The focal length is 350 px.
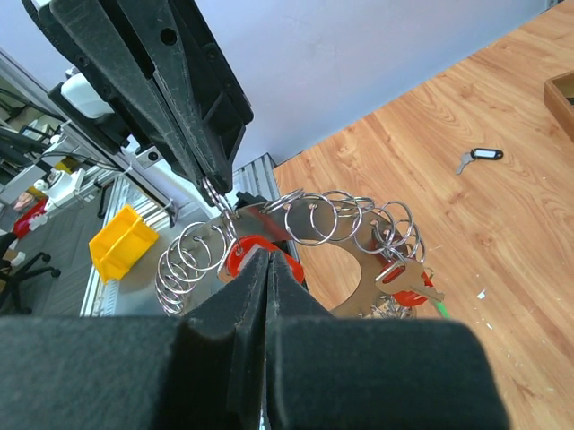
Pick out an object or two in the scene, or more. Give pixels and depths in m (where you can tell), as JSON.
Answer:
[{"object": "yellow bin", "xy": [112, 242], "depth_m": 0.913}, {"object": "red tag", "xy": [239, 254], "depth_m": 0.160}, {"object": "keyring", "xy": [344, 235]}, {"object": "dark tag", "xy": [480, 157], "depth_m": 0.579}]

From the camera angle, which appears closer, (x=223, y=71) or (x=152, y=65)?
(x=152, y=65)

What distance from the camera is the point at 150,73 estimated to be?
0.166m

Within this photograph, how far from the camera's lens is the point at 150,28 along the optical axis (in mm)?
161

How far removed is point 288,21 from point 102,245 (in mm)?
708

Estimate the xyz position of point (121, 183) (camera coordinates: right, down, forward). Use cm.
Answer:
(-57.8, -10.5, 123.5)

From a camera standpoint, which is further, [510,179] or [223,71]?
[510,179]

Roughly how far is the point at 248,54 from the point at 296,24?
113mm

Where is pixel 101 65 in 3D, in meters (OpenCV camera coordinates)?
(-0.085, -0.069, 0.162)

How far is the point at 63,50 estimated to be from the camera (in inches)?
7.00

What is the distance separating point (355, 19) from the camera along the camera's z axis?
716 mm

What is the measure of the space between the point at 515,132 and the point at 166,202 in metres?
0.782

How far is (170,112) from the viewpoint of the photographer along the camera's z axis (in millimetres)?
159

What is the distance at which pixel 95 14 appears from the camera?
160 millimetres

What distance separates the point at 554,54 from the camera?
63.9 centimetres

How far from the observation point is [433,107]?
0.709 m

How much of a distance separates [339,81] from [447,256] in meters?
0.481

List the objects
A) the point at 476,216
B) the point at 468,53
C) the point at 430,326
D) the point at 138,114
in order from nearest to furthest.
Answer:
the point at 430,326
the point at 138,114
the point at 476,216
the point at 468,53
